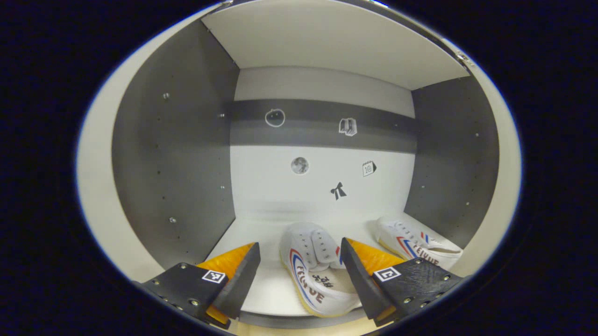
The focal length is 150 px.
viewer distance to pixel (261, 151): 35 cm.
camera depth of pixel (341, 101): 34 cm.
pixel (360, 67) depth from viewpoint: 28 cm.
depth of pixel (387, 185): 38 cm.
